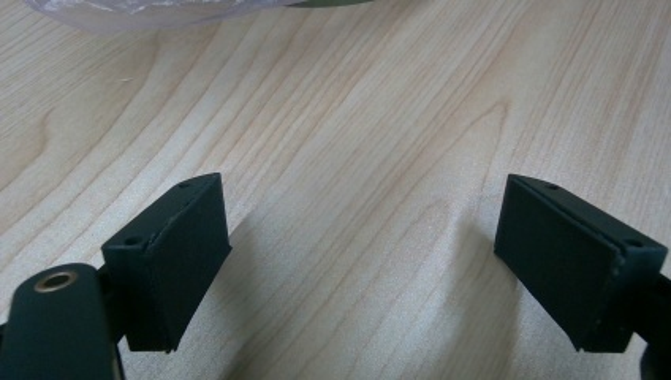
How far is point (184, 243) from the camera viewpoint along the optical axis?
0.071m

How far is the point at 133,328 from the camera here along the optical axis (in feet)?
0.210

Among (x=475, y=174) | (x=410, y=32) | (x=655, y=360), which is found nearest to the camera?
(x=655, y=360)

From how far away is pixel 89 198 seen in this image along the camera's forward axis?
10.8 cm

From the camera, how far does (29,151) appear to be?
116mm

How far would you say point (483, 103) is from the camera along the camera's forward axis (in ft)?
0.413

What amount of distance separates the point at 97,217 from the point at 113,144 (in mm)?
27

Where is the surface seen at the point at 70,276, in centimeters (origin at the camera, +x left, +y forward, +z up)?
(4.7, 6.0, -1.5)

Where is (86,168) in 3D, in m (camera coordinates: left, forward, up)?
(0.083, 0.113, 0.007)

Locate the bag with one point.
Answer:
(144, 11)

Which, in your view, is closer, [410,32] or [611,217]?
[611,217]

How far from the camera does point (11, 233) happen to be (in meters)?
0.103

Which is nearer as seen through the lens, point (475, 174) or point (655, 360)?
point (655, 360)

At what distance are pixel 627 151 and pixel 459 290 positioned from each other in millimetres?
80

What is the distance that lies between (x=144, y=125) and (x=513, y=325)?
133mm

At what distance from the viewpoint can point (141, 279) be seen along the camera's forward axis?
0.198 ft

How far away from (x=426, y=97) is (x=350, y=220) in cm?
5.7

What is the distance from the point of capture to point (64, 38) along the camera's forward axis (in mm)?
139
